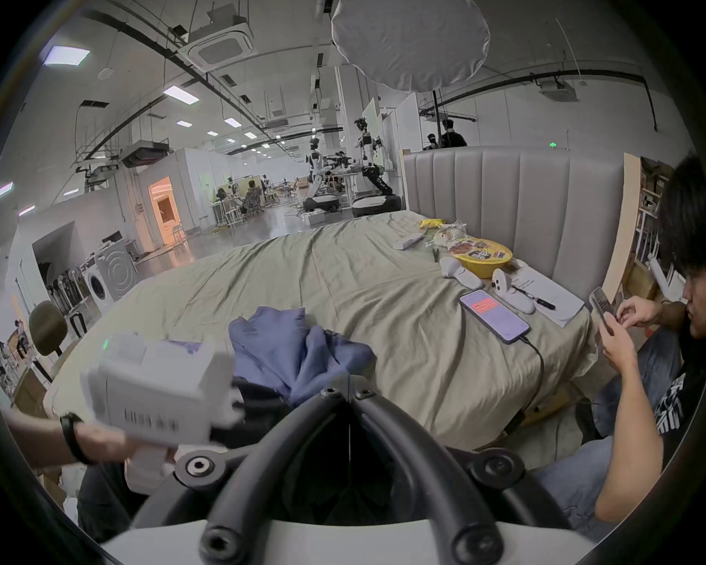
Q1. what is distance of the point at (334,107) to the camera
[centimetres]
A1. 573.0

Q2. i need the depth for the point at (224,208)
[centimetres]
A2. 532.7

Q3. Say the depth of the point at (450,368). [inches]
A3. 12.0

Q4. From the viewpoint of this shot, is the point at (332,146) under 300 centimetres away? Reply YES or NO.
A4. NO.

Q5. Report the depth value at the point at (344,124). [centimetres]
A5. 498.9

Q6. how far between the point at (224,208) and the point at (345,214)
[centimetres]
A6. 401.2

